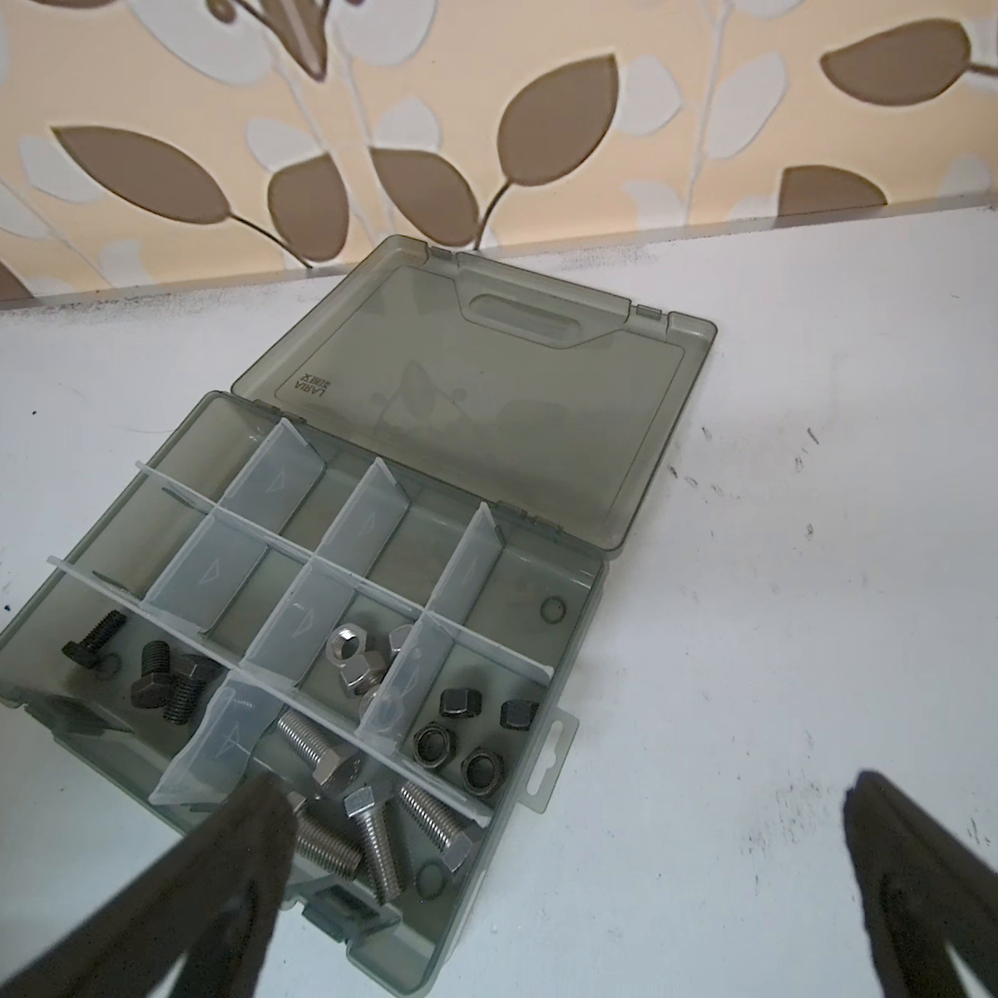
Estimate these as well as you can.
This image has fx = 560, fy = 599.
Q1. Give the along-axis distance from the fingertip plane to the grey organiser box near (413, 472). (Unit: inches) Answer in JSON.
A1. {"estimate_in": 9.8}

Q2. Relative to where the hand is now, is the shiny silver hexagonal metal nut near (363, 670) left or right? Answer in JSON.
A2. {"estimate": "left"}

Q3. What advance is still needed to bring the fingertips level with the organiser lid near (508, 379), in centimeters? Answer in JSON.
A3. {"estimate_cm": 34.7}

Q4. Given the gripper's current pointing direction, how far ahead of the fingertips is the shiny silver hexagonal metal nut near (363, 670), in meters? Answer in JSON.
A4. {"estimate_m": 0.176}

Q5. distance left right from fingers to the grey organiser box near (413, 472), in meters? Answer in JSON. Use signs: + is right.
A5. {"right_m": -0.092}

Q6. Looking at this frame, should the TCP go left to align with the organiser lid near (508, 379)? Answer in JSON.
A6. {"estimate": true}

